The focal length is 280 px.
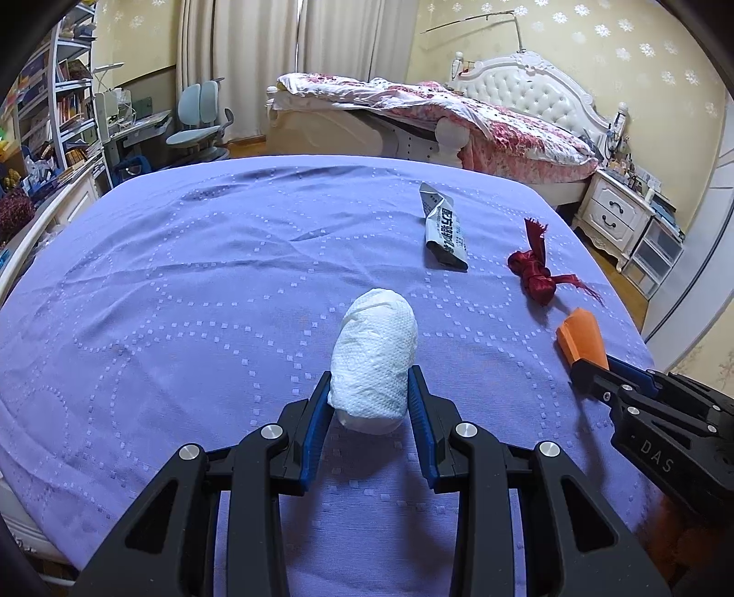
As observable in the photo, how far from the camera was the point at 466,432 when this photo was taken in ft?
0.24

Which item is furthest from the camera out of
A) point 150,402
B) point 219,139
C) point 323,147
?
point 219,139

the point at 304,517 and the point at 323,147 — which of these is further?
the point at 323,147

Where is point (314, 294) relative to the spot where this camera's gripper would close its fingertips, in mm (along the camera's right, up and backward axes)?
(-35, 44, -49)

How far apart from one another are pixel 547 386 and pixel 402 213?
0.20m

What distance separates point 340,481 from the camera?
0.11 meters

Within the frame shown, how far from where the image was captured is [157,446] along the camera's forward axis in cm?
9.9

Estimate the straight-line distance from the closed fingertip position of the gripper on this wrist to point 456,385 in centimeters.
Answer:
4.9

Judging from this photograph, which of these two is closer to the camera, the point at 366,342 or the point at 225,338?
the point at 366,342

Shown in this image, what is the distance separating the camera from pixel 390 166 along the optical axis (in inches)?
13.80

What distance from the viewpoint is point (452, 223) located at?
224 millimetres

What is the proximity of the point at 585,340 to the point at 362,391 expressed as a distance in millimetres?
155

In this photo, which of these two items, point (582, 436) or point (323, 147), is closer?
point (582, 436)

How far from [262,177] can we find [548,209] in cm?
39.1

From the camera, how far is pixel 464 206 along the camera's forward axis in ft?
0.94

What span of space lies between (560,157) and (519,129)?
0.35m

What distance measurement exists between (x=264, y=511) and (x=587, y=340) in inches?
7.79

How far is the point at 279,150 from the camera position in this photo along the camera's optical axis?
1790 mm

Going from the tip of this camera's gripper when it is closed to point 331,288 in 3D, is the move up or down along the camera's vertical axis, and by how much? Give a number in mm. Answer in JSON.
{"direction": "up", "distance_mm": 48}

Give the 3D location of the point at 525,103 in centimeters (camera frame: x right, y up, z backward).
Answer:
(138.3, 181.4, -170.5)

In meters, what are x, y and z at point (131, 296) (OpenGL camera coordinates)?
(-0.183, 0.010, -0.159)

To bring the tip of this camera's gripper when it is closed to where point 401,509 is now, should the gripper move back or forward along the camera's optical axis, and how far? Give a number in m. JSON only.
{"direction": "back", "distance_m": 0.032}

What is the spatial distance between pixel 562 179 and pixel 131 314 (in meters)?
1.71

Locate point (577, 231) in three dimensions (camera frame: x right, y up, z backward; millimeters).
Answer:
(1572, 580, -1638)

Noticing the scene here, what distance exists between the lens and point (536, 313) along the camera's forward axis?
0.18 meters

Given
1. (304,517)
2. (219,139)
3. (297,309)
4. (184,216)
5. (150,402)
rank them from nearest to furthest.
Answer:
(304,517) → (150,402) → (297,309) → (184,216) → (219,139)

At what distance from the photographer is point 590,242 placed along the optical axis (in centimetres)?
158.1
